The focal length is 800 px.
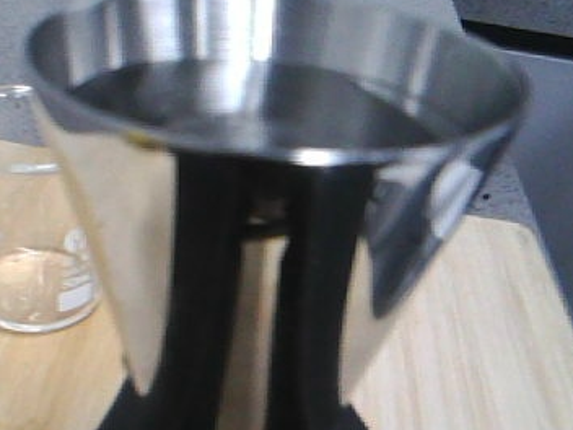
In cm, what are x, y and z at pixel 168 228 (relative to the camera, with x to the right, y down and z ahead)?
(-1.0, 0.1, 6.7)

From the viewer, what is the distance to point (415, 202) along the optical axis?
68 mm

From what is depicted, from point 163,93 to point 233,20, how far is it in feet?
0.048

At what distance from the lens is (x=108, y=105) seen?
95 mm

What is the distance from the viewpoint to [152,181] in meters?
0.064

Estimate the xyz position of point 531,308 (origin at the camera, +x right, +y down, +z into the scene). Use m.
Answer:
(0.085, 0.033, 0.289)

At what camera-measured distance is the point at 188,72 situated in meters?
0.108

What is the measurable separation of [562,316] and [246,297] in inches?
9.46

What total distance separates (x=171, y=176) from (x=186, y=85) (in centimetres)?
4.8

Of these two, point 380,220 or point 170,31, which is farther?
point 170,31

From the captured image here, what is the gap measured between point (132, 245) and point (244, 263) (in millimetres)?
11

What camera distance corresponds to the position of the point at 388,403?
0.780 feet

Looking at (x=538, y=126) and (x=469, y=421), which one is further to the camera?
(x=538, y=126)

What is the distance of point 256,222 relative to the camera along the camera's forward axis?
6.4cm

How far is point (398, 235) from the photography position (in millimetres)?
70

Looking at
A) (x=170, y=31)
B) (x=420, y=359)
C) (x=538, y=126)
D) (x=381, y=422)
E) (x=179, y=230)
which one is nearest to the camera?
(x=179, y=230)

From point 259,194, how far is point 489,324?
9.03 inches

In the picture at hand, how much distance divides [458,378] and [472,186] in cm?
18.9

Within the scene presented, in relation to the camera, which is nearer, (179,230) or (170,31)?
(179,230)

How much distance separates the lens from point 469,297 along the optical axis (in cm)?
28.9

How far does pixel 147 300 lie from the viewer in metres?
0.074

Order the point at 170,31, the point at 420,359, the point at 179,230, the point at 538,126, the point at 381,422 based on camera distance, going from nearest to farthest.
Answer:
the point at 179,230
the point at 170,31
the point at 381,422
the point at 420,359
the point at 538,126

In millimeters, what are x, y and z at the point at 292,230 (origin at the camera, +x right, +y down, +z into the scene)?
(0, 1, 64)
